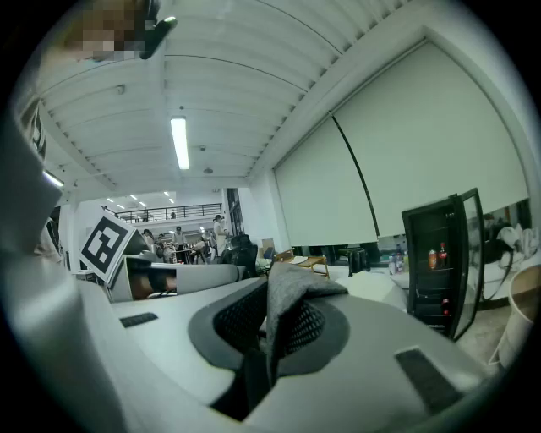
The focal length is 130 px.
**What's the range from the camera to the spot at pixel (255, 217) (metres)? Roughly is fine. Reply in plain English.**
The depth is 3.5 m.

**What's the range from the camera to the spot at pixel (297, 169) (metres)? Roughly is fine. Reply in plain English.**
The depth is 2.2 m.

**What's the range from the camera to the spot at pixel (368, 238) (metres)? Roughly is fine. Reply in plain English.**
The depth is 1.3 m.

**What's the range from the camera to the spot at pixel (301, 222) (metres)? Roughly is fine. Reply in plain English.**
The depth is 2.3 m.

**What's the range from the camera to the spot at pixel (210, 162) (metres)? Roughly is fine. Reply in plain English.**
The depth is 2.6 m.

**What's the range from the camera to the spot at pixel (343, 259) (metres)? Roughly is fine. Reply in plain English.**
The depth is 1.9 m.

